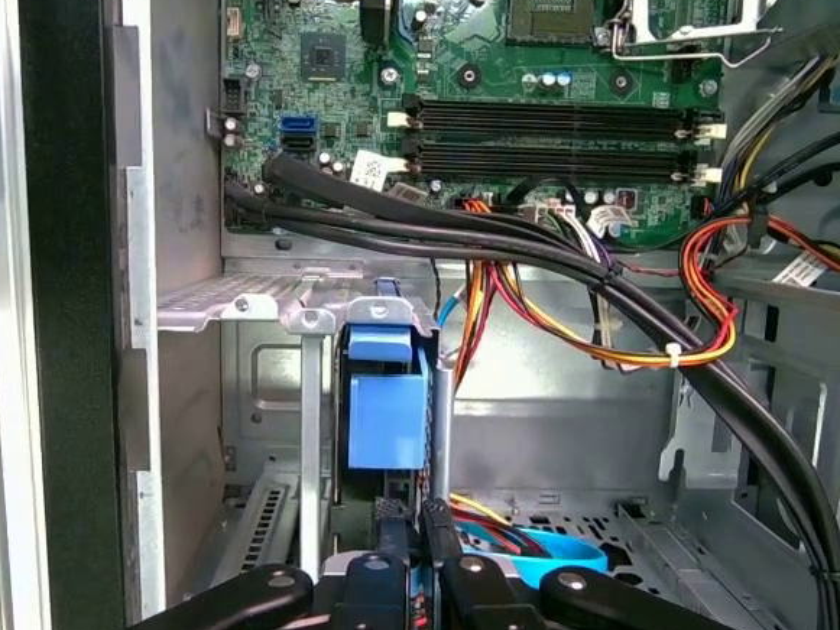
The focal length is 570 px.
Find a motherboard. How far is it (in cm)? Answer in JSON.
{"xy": [440, 74], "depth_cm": 28.1}
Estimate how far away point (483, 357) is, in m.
0.32
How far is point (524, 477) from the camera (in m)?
0.33
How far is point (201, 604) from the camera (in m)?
0.10
